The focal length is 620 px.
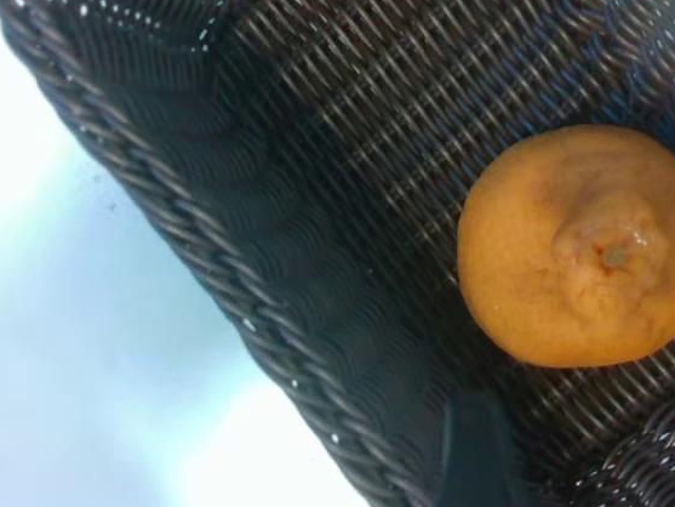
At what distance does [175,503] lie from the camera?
26.9 centimetres

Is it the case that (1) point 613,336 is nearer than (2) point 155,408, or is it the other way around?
(1) point 613,336

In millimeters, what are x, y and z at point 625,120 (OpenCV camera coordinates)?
(102, -47, 219)

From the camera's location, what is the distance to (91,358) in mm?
270

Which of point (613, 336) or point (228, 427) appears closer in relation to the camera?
point (613, 336)

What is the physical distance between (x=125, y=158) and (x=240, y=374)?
116 millimetres

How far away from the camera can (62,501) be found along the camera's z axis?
27.4 centimetres

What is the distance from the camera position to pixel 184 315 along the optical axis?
0.868 ft

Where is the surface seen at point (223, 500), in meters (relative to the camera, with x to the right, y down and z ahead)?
(-0.048, 0.104, 0.266)

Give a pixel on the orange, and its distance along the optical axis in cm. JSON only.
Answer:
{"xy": [588, 244], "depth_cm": 17.4}

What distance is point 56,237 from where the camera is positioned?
0.27 m

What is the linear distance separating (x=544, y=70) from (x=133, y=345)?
0.20 meters

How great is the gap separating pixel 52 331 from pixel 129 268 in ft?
0.14

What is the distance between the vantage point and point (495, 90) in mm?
225

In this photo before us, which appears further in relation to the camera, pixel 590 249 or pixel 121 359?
pixel 121 359

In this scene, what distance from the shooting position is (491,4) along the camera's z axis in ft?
0.73

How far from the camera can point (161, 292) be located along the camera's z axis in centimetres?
26.5

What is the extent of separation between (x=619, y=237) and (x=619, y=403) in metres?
0.08
